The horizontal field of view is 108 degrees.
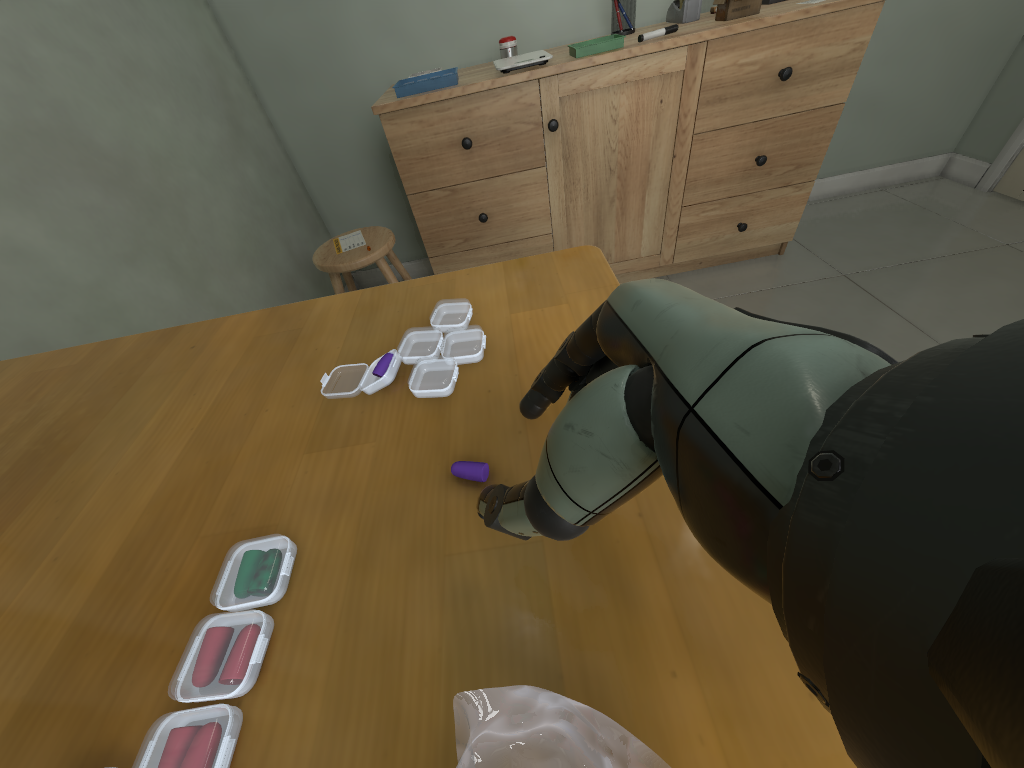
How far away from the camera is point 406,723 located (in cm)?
16.2

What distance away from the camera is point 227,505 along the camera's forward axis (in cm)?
25.8

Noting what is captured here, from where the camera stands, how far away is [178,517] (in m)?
0.258

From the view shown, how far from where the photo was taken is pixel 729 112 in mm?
1203

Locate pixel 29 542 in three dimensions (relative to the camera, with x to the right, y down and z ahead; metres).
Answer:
(-0.342, 0.112, 0.264)

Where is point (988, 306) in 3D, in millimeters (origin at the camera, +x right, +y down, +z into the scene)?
(1572, -256, 1231)

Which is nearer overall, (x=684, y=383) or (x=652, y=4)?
(x=684, y=383)

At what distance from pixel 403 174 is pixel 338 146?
0.558 m

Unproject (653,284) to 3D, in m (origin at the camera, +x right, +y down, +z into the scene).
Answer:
(0.044, -0.031, 0.117)

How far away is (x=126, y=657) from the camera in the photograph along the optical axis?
0.200 metres

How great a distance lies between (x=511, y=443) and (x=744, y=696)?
164 millimetres

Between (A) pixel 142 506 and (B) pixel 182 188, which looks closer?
(A) pixel 142 506

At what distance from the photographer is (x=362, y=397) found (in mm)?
311

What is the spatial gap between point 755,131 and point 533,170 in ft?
2.464

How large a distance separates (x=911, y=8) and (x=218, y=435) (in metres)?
2.526

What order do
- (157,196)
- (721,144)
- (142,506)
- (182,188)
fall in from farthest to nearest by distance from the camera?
1. (721,144)
2. (182,188)
3. (157,196)
4. (142,506)

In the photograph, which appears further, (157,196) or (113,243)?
(157,196)

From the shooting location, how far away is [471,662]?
0.174m

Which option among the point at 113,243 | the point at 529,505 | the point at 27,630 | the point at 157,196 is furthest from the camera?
the point at 157,196

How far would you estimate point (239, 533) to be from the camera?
241 mm

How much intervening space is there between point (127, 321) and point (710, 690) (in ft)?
3.792

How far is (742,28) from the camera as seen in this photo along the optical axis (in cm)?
105.2

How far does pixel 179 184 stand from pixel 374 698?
135.9 cm
